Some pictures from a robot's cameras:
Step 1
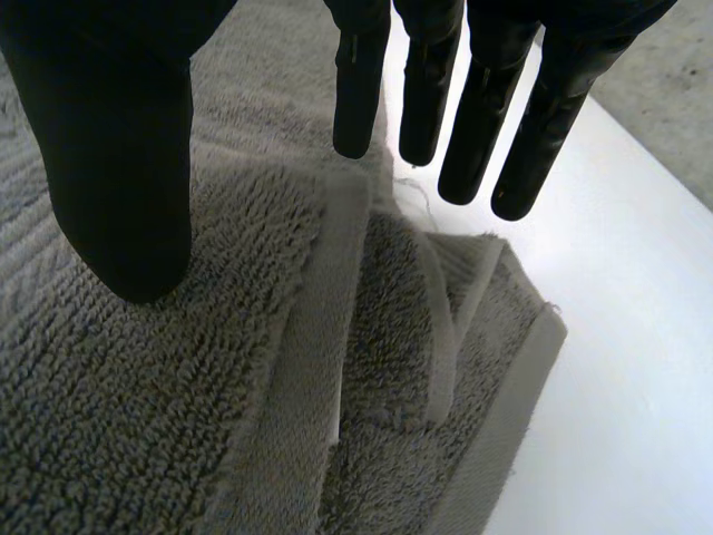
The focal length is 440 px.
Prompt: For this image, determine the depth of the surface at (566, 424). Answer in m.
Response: 0.183 m

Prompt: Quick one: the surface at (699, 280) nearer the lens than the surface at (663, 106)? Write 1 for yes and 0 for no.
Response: 1

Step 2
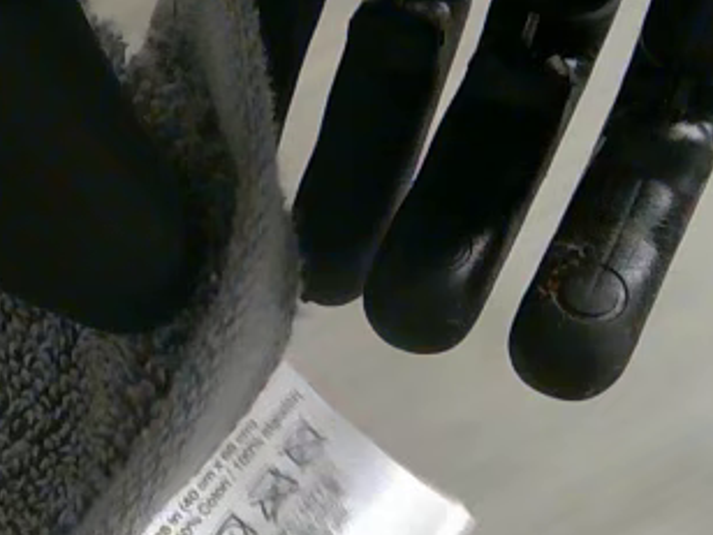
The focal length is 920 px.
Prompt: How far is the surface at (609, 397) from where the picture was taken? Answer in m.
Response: 0.568 m

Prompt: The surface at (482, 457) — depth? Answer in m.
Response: 0.548 m

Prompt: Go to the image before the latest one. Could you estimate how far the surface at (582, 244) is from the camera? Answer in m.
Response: 0.284 m

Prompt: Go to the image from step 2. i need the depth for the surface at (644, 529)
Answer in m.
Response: 0.551 m

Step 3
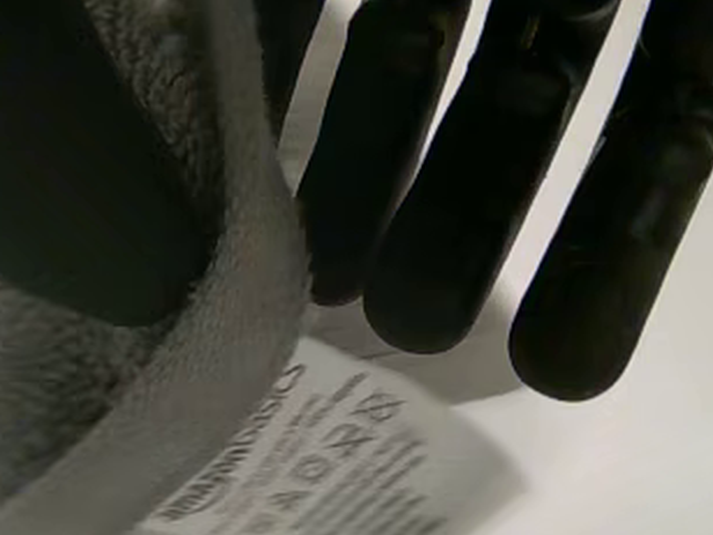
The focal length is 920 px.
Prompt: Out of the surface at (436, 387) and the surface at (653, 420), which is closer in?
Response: the surface at (436, 387)

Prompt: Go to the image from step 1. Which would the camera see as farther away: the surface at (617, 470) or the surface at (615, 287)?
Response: the surface at (615, 287)

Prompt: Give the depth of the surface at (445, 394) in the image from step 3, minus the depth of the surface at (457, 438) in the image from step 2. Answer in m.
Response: -0.241 m

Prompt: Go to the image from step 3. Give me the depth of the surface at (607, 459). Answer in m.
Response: 0.334 m

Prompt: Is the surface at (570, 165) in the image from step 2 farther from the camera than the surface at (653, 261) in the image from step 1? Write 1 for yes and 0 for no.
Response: 1

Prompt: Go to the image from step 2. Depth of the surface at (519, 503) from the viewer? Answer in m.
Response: 0.544 m

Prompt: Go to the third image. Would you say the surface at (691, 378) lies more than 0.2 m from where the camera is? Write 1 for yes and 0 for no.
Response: 1

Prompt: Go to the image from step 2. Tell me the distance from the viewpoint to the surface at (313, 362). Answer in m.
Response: 0.547 m

